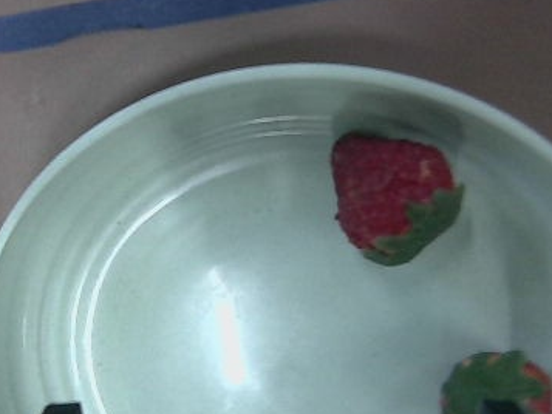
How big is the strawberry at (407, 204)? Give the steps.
Real size ≈ 3.1 cm
Endpoints: (335, 192), (459, 213)
Size in the image = √((459 - 335)² + (213 - 192)²) = 126 px
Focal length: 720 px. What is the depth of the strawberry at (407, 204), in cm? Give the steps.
Distance = focal length · real size / size in the image = 720 · 3.1 / 126 = 17.7 cm
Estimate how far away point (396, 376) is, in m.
0.225
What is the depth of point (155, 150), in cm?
19.4
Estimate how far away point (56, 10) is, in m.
0.197
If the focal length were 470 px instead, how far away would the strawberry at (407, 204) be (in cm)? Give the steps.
Distance = focal length · real size / size in the image = 470 · 3.1 / 126 = 11.6 cm
